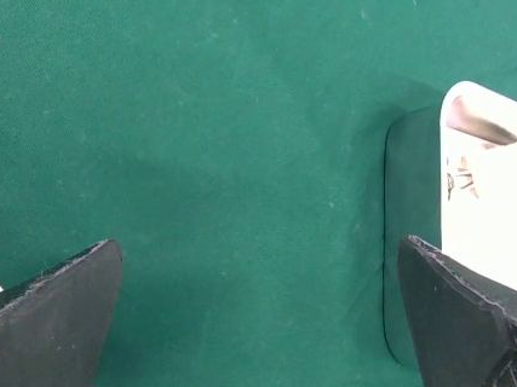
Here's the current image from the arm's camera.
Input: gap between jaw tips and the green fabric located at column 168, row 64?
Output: The gap is 9.9 cm.
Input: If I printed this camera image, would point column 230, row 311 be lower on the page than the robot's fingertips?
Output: Yes.
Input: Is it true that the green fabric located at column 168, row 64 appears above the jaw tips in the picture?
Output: Yes.
